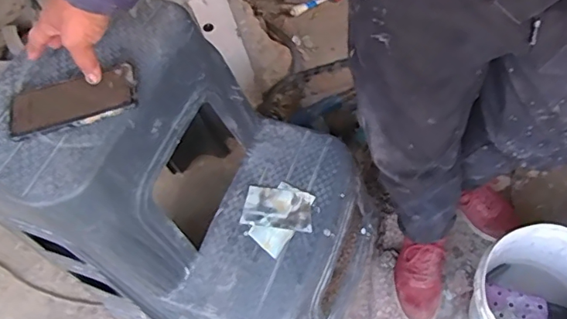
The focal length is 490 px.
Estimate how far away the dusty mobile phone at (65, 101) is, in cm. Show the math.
Opposite edges: (9, 118), (134, 86)
Real size across the line of sight: about 16.8 cm
Apparent size = sqrt((134 - 9)^2 + (118 - 86)^2) = 129 px
Distance = focal length * real size / apparent size = 490 * 16.8 / 129 = 63.8 cm
